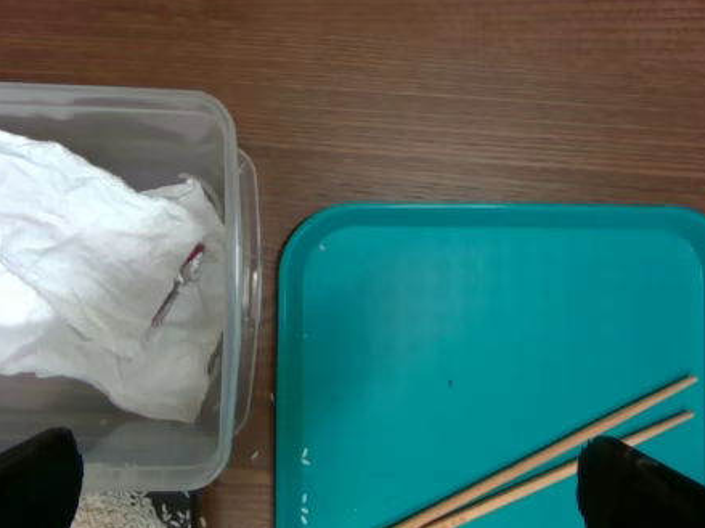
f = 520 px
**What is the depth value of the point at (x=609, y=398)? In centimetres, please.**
35.3 centimetres.

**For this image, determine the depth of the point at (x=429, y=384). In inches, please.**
13.5 inches.

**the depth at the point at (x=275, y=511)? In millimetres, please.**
336 millimetres.

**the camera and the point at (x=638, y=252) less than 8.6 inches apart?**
No.

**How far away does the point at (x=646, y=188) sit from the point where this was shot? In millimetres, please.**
366 millimetres.

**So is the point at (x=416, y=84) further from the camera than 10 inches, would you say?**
Yes.

